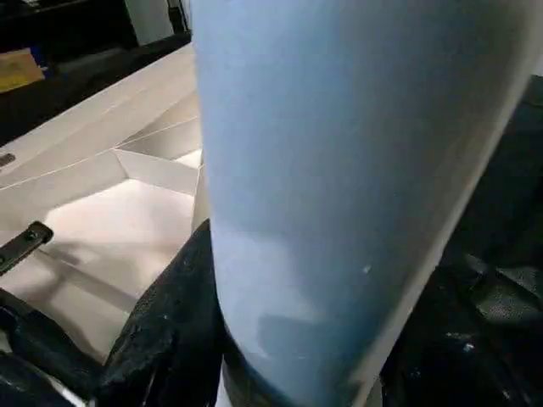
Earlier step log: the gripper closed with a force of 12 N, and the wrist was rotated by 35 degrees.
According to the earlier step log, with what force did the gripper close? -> The gripper closed with a force of 12 N.
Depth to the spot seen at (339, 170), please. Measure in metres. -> 0.045 metres.
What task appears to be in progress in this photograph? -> The gripper appears to be handling a pale, rounded object near a white tray-like structure.
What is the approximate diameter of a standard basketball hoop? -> About 46 centimetres (18 inches)
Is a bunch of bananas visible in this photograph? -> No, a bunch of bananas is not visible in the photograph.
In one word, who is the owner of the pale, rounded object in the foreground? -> Unknown; the photograph cannot reveal the owner.
